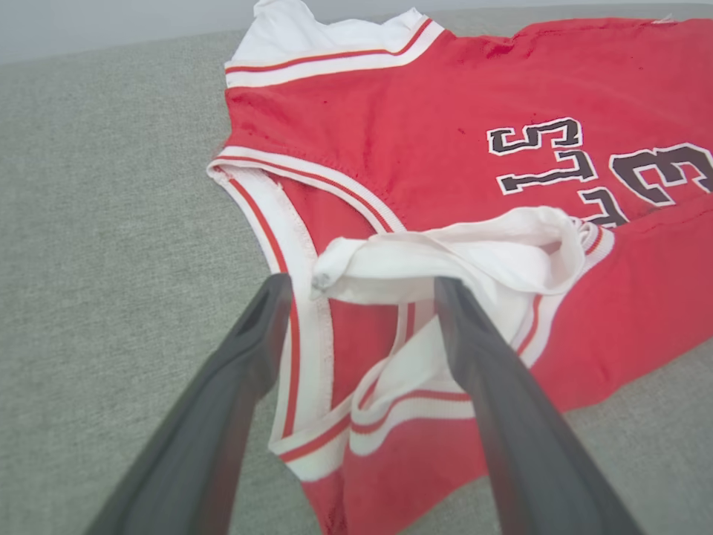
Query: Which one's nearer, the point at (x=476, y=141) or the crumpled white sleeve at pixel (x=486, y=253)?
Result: crumpled white sleeve at pixel (x=486, y=253)
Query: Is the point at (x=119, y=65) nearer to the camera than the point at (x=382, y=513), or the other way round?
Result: point at (x=382, y=513)
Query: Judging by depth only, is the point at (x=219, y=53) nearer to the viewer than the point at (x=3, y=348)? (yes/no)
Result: no
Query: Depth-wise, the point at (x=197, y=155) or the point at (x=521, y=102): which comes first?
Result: point at (x=197, y=155)
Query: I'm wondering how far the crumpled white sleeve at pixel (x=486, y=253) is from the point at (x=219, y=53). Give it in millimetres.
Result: 264
